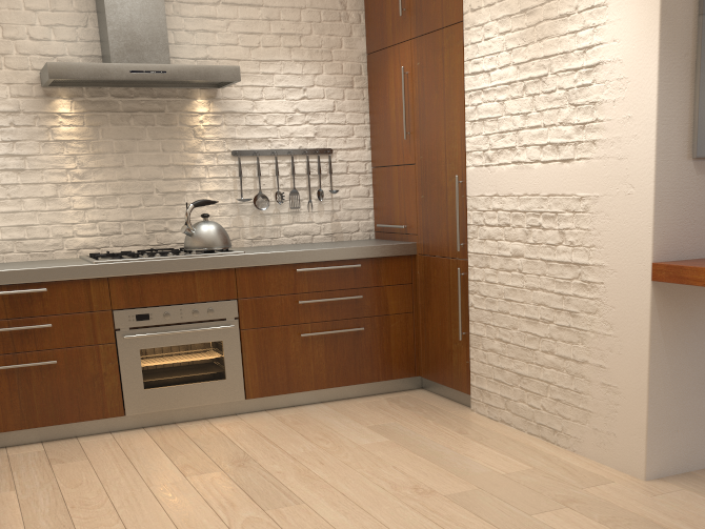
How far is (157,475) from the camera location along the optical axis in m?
4.18

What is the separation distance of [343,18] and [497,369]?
8.19ft

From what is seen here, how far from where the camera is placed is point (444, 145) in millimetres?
5202

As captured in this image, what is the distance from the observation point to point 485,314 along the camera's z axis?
16.0ft

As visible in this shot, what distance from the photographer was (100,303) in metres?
4.94

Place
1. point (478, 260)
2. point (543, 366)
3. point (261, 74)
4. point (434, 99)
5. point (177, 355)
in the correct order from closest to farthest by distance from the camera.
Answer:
point (543, 366) < point (478, 260) < point (434, 99) < point (261, 74) < point (177, 355)

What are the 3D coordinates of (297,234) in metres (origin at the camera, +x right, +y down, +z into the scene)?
(-0.35, -0.18, 5.97)

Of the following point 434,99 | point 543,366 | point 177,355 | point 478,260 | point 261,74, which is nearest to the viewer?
point 543,366

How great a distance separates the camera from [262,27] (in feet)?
19.1

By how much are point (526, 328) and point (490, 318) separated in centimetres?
34

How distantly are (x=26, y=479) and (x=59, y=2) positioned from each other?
2631mm

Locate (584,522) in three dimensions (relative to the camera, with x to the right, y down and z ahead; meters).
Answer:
(0.87, 0.96, 3.30)

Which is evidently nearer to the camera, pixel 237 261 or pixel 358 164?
pixel 237 261

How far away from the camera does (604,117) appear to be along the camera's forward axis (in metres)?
3.90

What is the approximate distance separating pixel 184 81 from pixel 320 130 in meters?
0.93

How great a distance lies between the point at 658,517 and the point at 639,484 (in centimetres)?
40

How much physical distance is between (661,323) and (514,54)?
1538 mm

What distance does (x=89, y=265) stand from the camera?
4892 mm

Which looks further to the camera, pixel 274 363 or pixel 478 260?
pixel 274 363

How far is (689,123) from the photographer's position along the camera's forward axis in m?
3.67

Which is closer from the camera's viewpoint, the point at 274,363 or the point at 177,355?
the point at 274,363

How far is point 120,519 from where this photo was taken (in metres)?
3.64

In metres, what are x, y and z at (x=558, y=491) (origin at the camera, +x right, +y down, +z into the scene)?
(0.85, 0.93, 3.66)
